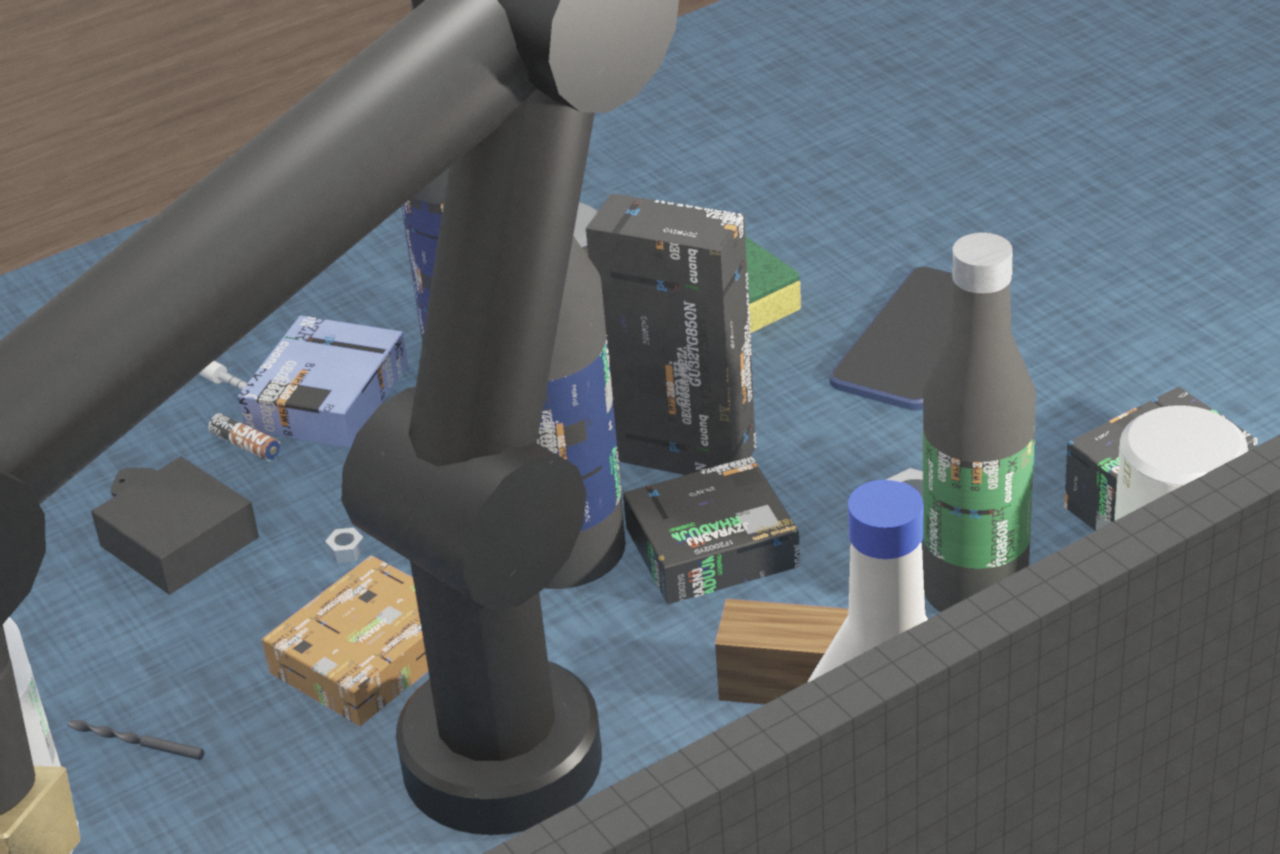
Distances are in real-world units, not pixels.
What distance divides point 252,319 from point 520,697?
29.2 cm

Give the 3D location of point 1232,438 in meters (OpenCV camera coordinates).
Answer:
(0.313, 0.006, 1.288)

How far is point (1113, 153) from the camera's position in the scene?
1.744 meters

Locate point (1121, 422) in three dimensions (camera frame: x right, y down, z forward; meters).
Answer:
(0.280, -0.003, 1.420)

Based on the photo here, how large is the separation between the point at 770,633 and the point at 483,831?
0.613 ft

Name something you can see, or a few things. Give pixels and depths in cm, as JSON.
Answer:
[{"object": "box", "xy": [323, 381], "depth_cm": 154.3}]

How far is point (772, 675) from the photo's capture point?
1314mm

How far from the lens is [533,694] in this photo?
1246 mm

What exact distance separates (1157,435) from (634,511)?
308 mm

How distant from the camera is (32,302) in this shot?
1688 mm

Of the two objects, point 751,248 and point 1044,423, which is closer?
point 1044,423

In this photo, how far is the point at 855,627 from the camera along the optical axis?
101.9cm

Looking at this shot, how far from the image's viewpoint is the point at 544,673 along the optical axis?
49.29 inches

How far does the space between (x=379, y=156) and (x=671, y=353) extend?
422 mm

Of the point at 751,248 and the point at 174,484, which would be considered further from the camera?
the point at 751,248

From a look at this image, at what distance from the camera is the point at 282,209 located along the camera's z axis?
3.361 ft

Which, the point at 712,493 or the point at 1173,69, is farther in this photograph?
the point at 1173,69

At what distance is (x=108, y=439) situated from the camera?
1.017 m
